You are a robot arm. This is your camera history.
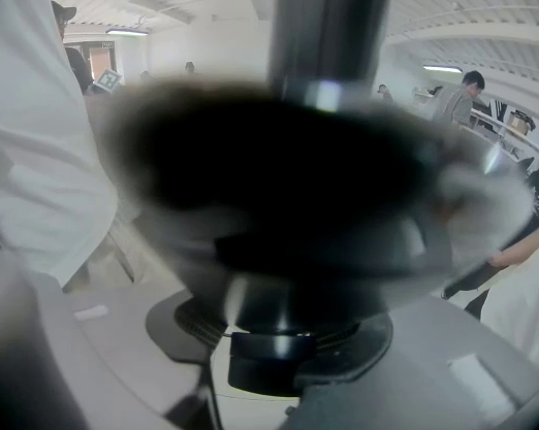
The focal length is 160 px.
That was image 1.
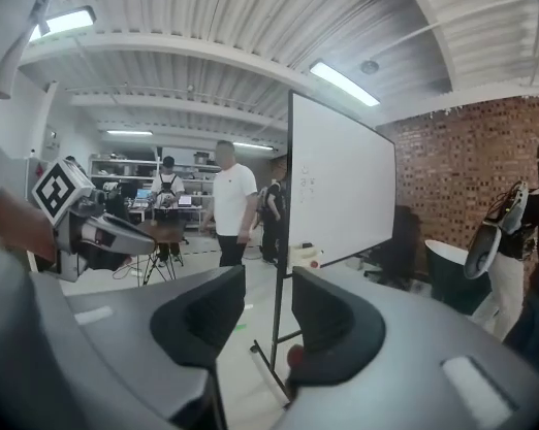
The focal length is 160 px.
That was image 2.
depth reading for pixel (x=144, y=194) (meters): 2.79
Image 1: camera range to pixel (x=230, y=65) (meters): 2.60
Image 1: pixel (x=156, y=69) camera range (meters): 2.62
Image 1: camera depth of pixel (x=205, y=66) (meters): 2.60
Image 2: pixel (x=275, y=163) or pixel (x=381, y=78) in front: pixel (x=381, y=78)
